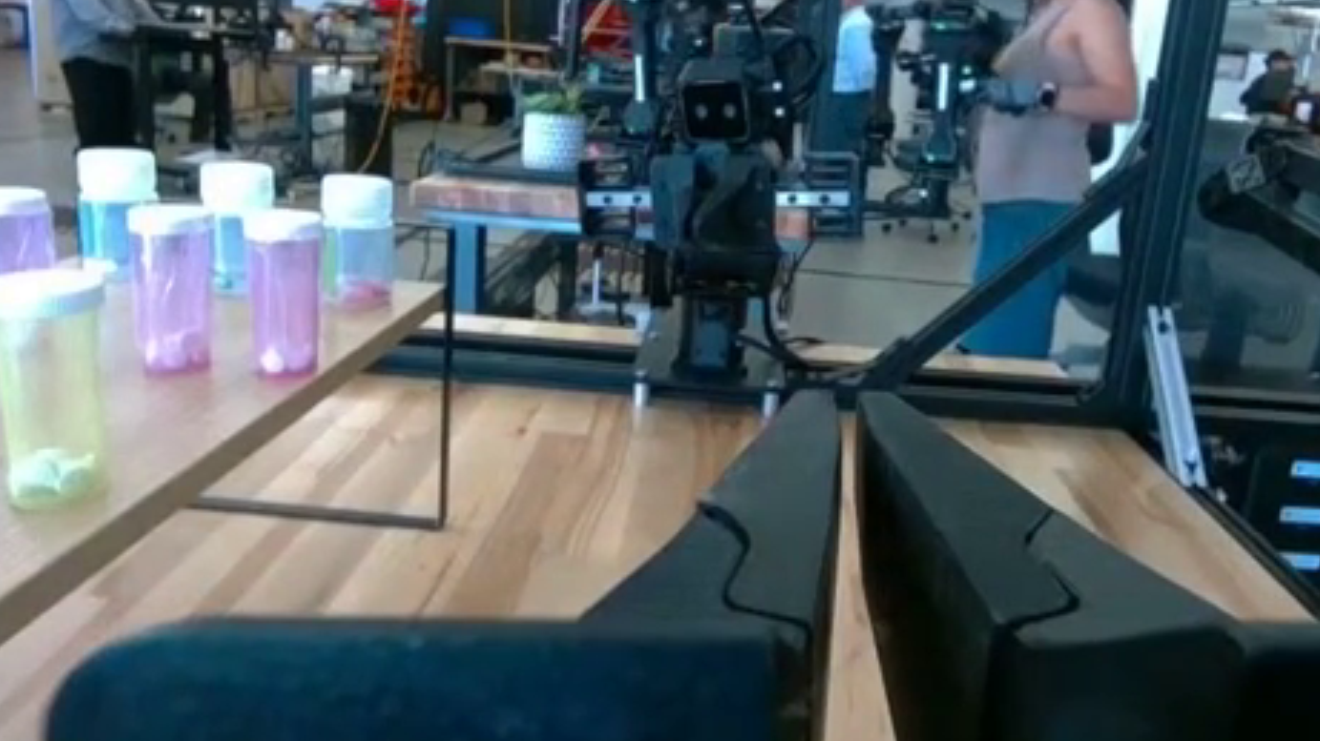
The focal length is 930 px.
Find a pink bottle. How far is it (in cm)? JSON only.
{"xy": [284, 230], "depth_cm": 34.0}
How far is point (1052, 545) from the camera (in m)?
0.07
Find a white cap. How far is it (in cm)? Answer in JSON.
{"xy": [47, 293], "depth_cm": 23.8}
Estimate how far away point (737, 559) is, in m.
0.07
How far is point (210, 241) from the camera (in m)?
0.35
